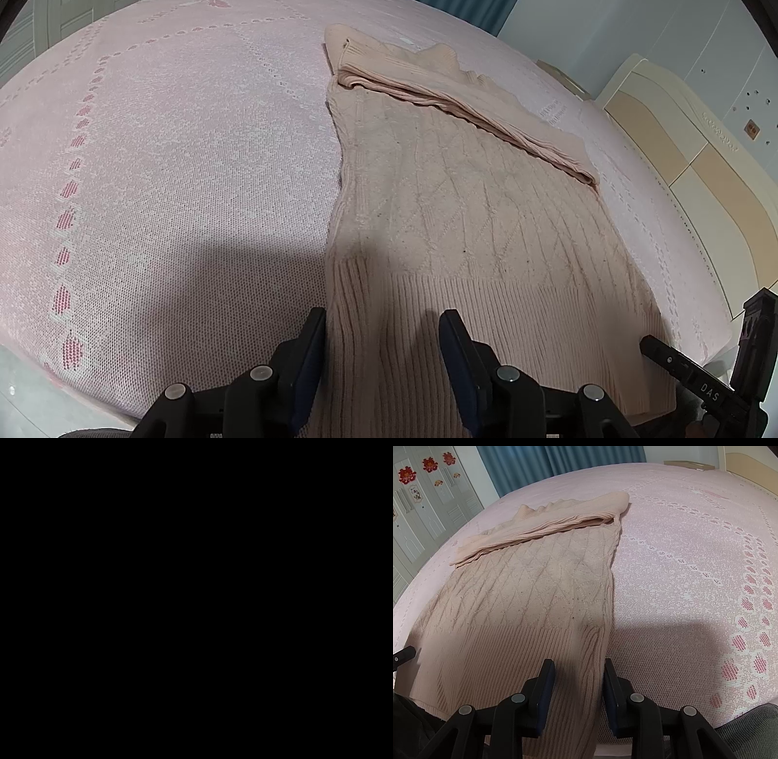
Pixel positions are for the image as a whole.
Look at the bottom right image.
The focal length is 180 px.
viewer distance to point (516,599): 0.18 metres
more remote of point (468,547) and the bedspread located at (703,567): Point (468,547)
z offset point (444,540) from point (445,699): 1.27 metres
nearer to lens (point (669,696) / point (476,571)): Point (669,696)
